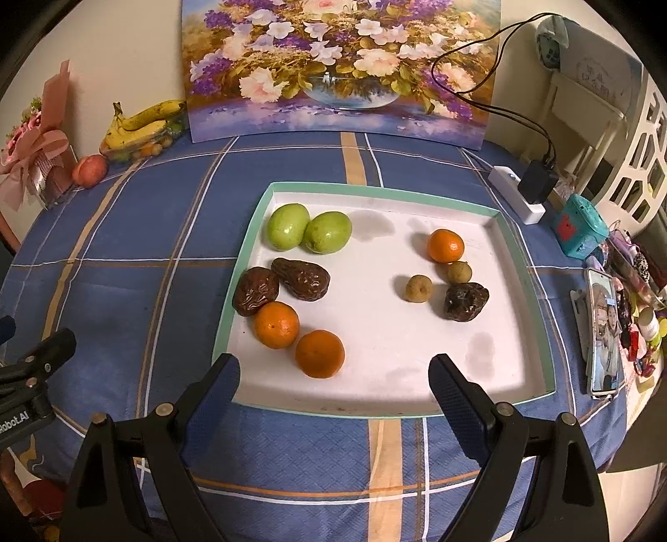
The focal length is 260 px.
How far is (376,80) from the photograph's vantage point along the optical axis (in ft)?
1.085

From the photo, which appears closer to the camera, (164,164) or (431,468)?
(431,468)

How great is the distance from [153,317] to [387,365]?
224 mm

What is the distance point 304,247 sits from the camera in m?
0.253

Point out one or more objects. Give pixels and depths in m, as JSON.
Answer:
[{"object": "power strip", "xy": [517, 194], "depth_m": 0.308}]

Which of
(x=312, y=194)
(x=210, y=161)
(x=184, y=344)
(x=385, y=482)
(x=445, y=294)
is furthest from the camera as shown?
(x=210, y=161)

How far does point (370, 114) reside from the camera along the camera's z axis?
37.9 centimetres

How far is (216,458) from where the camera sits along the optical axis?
5.83 inches

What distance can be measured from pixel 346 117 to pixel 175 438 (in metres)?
0.483

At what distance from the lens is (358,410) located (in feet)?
0.581

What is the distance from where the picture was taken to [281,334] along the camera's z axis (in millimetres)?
183

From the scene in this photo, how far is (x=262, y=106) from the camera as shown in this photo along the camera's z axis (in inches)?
14.17

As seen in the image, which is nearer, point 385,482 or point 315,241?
point 385,482

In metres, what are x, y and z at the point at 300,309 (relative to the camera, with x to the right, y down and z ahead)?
(-0.027, 0.019, 0.218)

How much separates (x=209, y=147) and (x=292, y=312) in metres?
0.380

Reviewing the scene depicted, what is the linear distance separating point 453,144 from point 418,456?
0.518 meters

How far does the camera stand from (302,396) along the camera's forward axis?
0.593 feet

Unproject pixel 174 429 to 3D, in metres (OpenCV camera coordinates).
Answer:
(-0.050, 0.045, 0.060)
